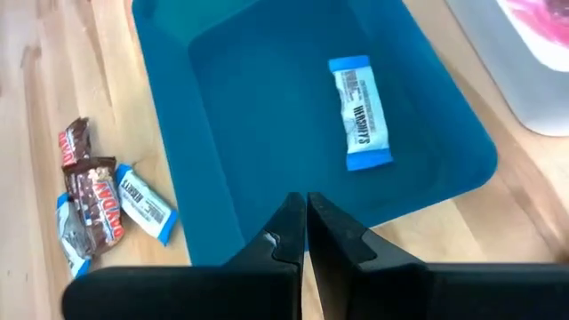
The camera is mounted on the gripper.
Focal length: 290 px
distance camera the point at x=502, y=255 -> The point at x=502, y=255 sits about 18.9 centimetres away.
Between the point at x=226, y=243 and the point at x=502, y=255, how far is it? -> Close to 19.1 centimetres.
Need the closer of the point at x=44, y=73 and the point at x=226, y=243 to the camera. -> Pretty sure it's the point at x=226, y=243.
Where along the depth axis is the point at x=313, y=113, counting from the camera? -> Roughly 24.8 centimetres from the viewpoint.
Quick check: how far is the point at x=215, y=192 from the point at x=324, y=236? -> I'd say 17.6 centimetres.
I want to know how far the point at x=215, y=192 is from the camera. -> It's 24.0 centimetres away.
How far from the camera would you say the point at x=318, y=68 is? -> 25.6 centimetres or so.
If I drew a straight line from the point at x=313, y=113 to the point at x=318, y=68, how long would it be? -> Looks like 4.2 centimetres.
